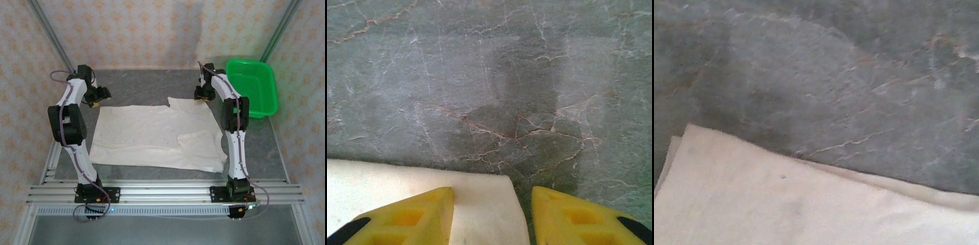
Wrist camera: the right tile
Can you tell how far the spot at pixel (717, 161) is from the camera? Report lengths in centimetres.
15.6 centimeters
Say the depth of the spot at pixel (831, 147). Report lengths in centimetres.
17.4 centimeters
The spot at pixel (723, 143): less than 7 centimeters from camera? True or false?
False
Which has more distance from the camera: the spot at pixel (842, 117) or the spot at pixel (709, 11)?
The spot at pixel (842, 117)
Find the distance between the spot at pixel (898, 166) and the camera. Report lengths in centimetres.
18.8 centimeters
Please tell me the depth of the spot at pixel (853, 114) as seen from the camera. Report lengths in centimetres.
17.4 centimeters
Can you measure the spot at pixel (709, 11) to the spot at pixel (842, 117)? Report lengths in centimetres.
7.7 centimeters
